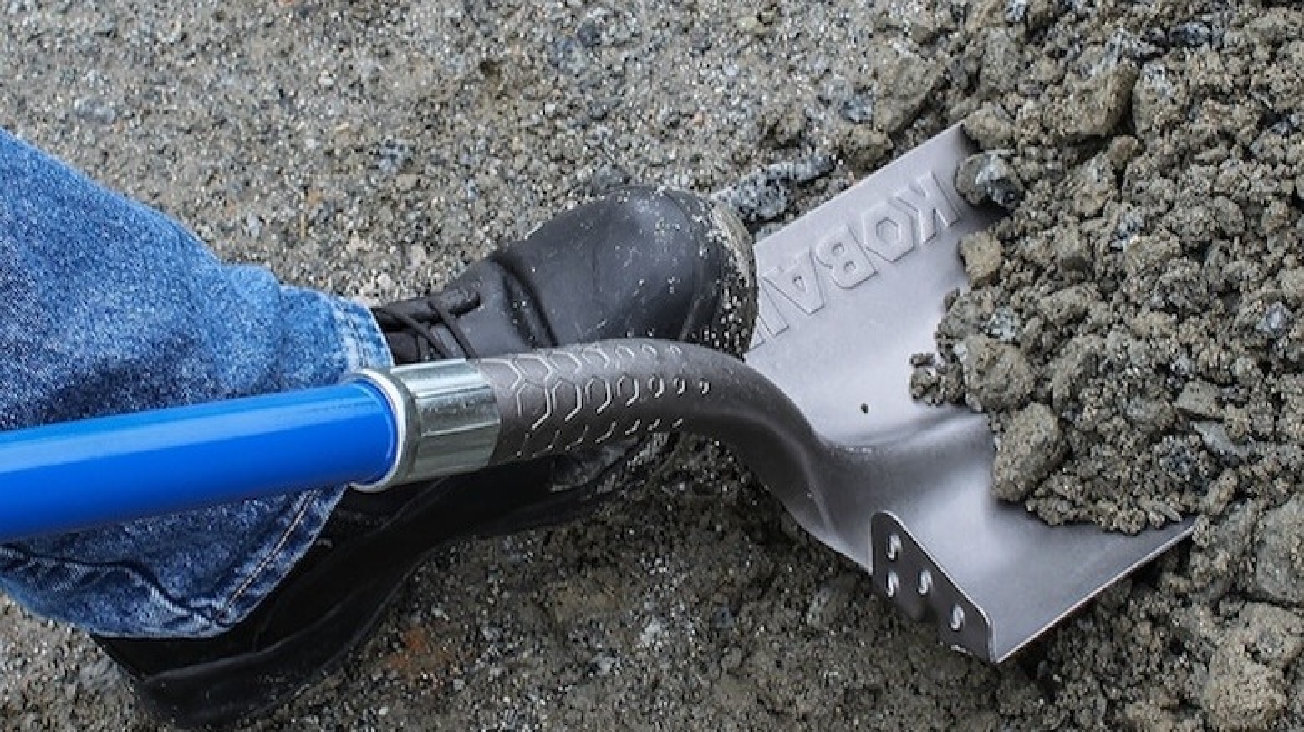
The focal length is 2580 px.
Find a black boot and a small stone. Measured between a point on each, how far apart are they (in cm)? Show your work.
Black boot: at (402, 525), depth: about 100.6 cm
Small stone: at (1027, 452), depth: about 104.7 cm
Difference in the image plane: about 25.1 cm
Depth difference = 104.7 - 100.6 = 4.1 cm
Straight-line distance = sqrt(difference in the image plane^2 + depth difference^2) = sqrt(25.1^2 + 4.1^2) = 25.4 cm
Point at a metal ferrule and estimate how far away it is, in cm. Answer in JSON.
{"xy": [437, 420], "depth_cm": 86.8}
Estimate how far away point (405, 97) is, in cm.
117.1
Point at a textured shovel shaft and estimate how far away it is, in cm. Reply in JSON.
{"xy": [649, 406], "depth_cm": 93.7}
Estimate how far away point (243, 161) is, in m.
1.17
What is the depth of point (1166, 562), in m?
1.04
